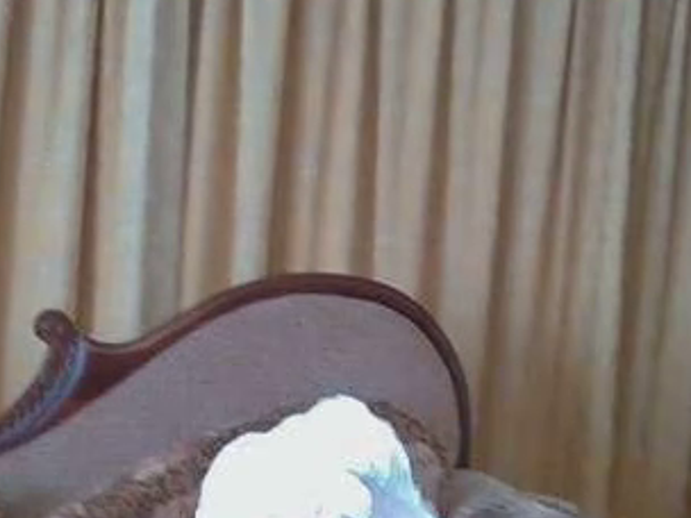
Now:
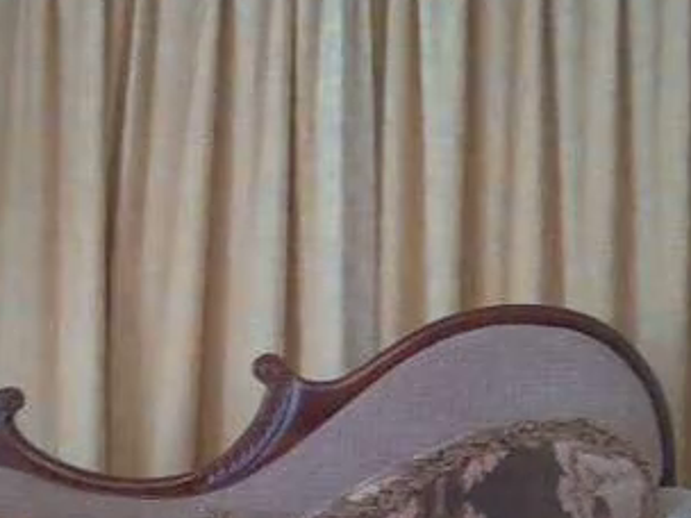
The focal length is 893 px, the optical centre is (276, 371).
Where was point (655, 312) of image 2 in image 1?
[460, 287]
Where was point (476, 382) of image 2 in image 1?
[277, 354]
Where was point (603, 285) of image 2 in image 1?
[412, 256]
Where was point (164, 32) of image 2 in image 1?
out of view
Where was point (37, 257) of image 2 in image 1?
out of view
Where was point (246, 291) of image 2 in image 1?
[36, 234]
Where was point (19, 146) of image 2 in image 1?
out of view
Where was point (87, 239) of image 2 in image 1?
out of view
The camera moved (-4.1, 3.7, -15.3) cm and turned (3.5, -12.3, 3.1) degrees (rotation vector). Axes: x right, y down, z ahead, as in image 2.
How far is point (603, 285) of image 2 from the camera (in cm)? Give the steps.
In image 1: (412, 256)
Lens distortion: small
Without the rotation = (412, 256) rotated by (-3.5, 12.3, -3.1) degrees = (611, 293)
Disparity in x = 611 - 603 = 8 px, too small to triangulate
Estimated depth ≈ 234.6 cm
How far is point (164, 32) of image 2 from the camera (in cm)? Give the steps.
In image 1: out of view, so can't triangulate
Estimated depth ≈ 238.7 cm
